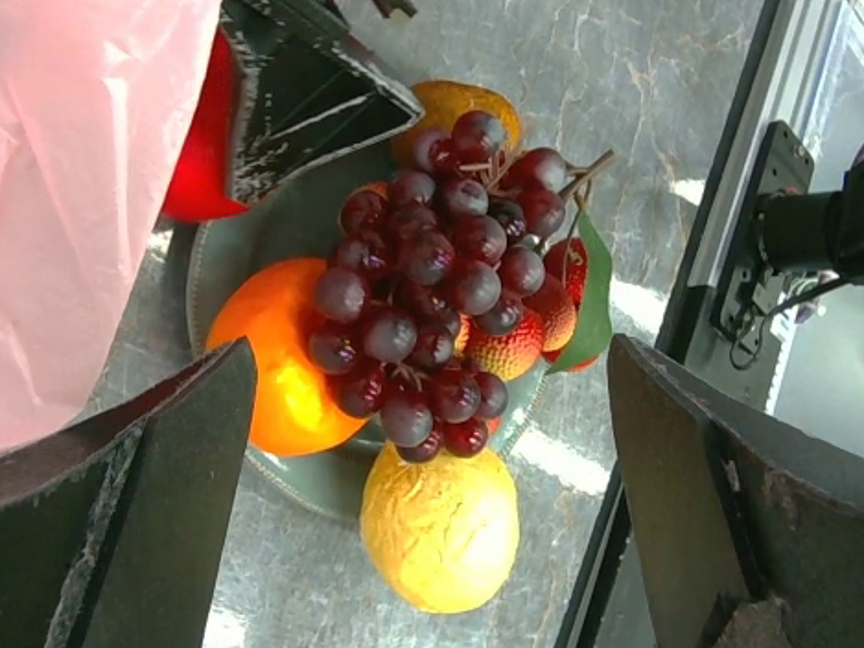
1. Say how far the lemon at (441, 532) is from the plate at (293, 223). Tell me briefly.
Estimated: 0.157 meters.
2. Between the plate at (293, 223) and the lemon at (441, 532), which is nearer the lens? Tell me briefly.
That would be the lemon.
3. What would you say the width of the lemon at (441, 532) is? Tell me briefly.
It's about 0.070 meters across.
